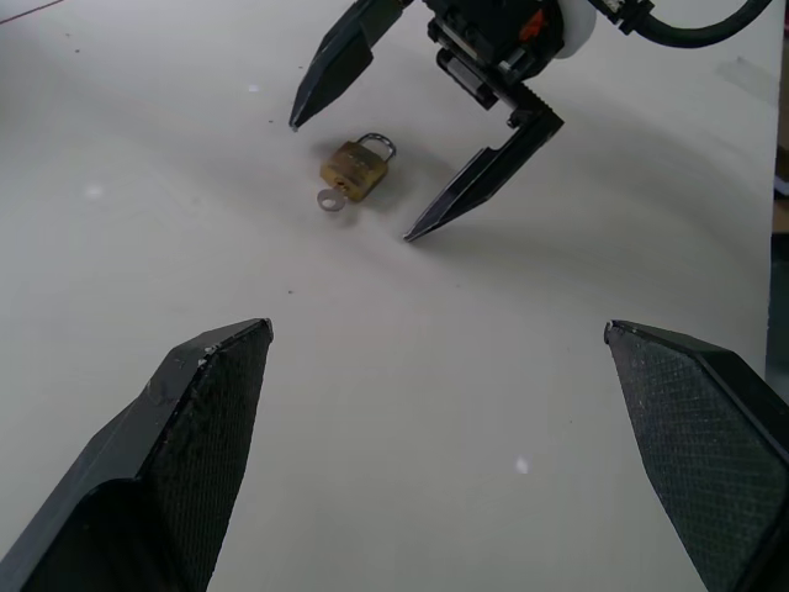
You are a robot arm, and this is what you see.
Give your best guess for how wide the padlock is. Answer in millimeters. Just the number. 24
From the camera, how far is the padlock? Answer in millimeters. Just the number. 221
